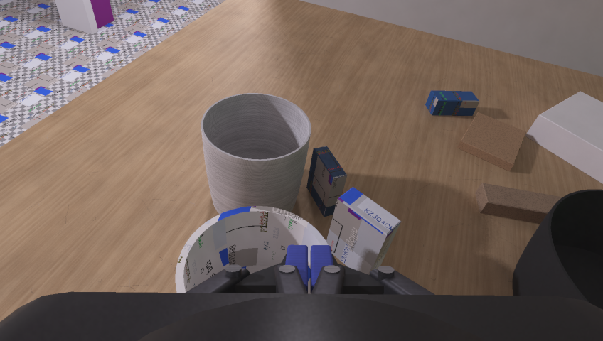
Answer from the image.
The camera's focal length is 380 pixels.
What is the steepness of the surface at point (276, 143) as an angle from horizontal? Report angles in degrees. 87
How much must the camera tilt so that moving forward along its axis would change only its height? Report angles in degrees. 46
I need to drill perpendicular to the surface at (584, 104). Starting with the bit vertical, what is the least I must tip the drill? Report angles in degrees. 0
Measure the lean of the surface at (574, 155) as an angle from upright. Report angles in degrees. 0
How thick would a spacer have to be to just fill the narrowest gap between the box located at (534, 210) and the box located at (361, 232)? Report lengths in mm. 132
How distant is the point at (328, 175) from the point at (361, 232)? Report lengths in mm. 62
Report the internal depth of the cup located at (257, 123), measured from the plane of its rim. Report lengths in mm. 79
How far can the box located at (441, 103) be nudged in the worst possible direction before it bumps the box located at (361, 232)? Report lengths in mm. 242
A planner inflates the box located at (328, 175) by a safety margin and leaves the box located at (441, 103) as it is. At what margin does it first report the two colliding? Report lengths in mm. 206
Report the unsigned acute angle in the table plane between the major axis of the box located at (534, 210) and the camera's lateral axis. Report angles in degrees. 8
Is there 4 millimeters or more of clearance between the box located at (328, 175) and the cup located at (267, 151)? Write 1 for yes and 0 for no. 1
